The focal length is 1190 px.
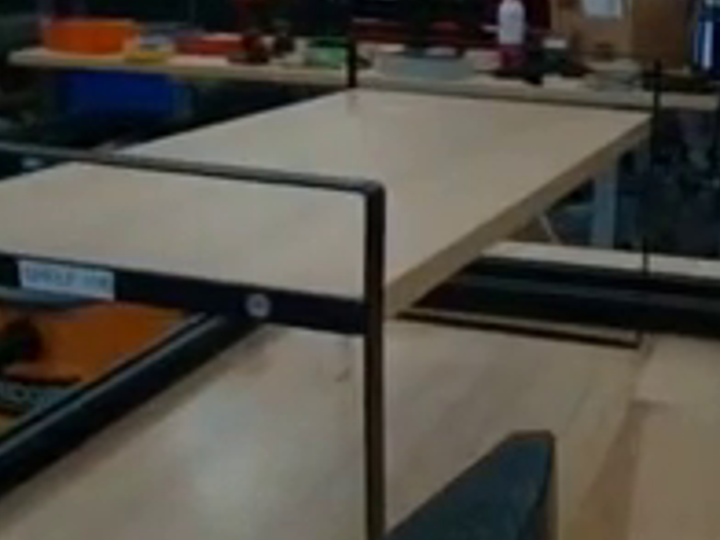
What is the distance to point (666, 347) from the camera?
73.3 centimetres

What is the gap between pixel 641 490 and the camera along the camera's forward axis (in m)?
0.542

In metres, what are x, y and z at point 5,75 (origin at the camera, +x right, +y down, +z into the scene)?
(-1.023, -0.579, 3.864)

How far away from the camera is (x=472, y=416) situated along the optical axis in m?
0.633

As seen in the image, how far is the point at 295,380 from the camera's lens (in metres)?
0.694

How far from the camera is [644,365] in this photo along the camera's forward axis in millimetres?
697

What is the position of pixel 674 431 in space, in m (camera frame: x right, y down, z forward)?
(0.164, 0.085, 0.606)

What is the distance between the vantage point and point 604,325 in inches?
30.47

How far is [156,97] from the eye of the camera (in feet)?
10.338

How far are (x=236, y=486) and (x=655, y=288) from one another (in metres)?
0.361

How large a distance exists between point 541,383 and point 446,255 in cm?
29.1

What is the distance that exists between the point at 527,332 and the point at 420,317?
75 mm

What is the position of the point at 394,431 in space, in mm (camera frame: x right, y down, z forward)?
(20, 83, 620)

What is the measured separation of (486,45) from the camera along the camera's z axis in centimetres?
295.5

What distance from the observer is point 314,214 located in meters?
0.441

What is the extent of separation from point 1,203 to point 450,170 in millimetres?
180
